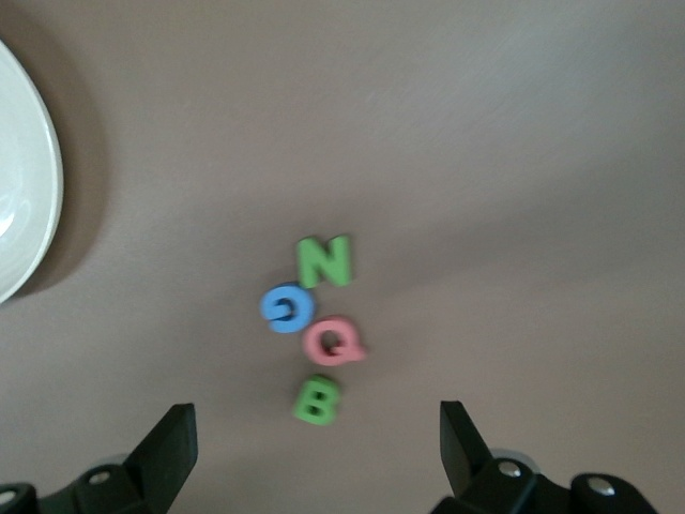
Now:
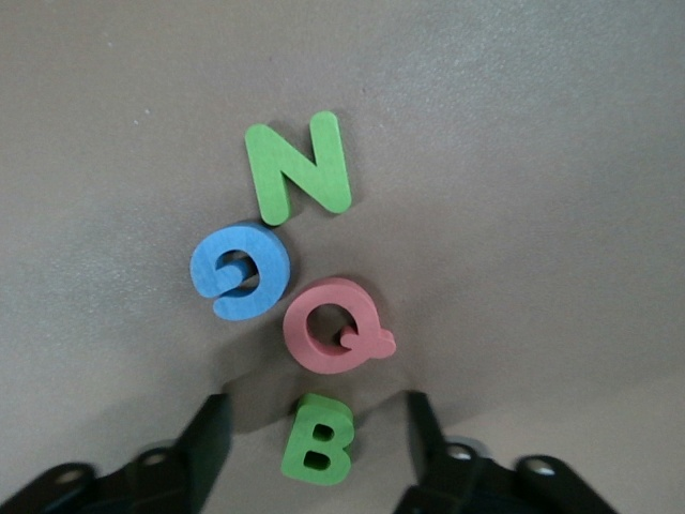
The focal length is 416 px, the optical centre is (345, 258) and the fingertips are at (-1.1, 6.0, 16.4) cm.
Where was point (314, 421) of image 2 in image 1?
[314, 389]
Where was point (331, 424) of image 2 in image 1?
[325, 392]
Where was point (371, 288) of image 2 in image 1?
[355, 323]
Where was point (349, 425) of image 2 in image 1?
[336, 393]
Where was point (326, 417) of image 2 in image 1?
[322, 388]
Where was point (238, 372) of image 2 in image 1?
[276, 358]
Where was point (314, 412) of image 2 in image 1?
[315, 384]
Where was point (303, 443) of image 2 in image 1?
[307, 400]
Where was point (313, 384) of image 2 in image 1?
[316, 370]
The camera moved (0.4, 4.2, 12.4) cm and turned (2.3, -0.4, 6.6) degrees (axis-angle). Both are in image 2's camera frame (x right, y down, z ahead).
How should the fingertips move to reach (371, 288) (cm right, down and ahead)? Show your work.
Match in image 1: (355, 323)
Lens distortion: small
With the camera's turn undone = (355, 323) rotated by (-2.3, 0.4, -6.6) degrees = (366, 338)
Disparity in y = 338 − 288 = 50 px
Pixels from centre = 338 − 258 = 80 px
Depth = (focal length × move down − pixels from centre × move ahead) / disparity = (416 × 4.2 − 80 × 12.4) / 50 = (1747.2 − 992) / 50 = 755.2 / 50 = 15.1 cm
Right of the camera = (x − centre x) × depth / focal length = (371 − 345) × 15.1 / 416 = 0.9 cm
Down from the camera = (y − centre y) × depth / focal length = (288 − 258) × 15.1 / 416 = 1.1 cm
Offset = (right, down, depth) − fingertips = (0.9, 1.1, 15.1) − (-1.1, 6.0, 16.4) = (2.0, -4.9, -1.3) cm
If I closed now, would that point be between the fingertips? no
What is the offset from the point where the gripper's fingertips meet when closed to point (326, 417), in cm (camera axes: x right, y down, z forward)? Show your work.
Match in image 1: (322, 388)
Lens distortion: small, but the shift is too small to rely on once the turn is undone
Depth ≈ 14.7 cm
Right of the camera = (x − centre x) × depth / focal length = (326 − 345) × 14.7 / 416 = -0.7 cm
Down from the camera = (y − centre y) × depth / focal length = (417 − 258) × 14.7 / 416 = 5.6 cm
Offset = (right, down, depth) − fingertips = (-0.7, 5.6, 14.7) − (-1.1, 6.0, 16.4) = (0.4, -0.4, -1.7) cm
If I closed now, would that point be between the fingertips? yes
